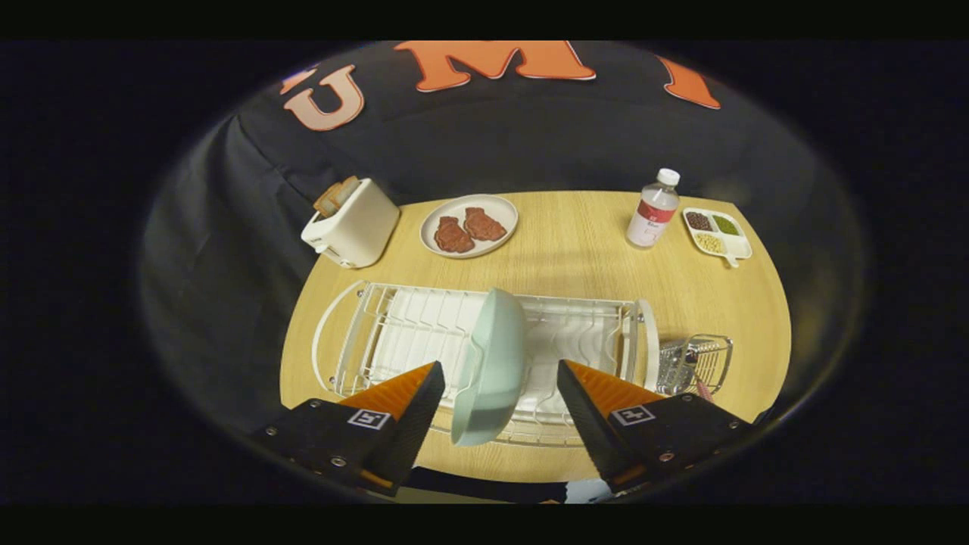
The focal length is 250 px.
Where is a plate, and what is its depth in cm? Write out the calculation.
Pixel: (500, 209)
Edges: (421, 238), (517, 214)
Apparent size = √((517 - 421)² + (238 - 214)²) = 99 px
True size ≈ 19.9 cm
Depth = focal length · true size / apparent size = 250 · 19.9 / 99 = 50.3 cm
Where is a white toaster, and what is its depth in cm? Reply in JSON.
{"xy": [348, 235], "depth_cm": 41.1}
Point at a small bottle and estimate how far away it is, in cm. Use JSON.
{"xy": [657, 207], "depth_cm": 27.3}
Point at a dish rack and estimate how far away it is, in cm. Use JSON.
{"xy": [412, 322], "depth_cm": 39.9}
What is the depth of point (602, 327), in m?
0.32
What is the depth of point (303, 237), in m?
0.40
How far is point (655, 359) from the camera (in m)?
0.18
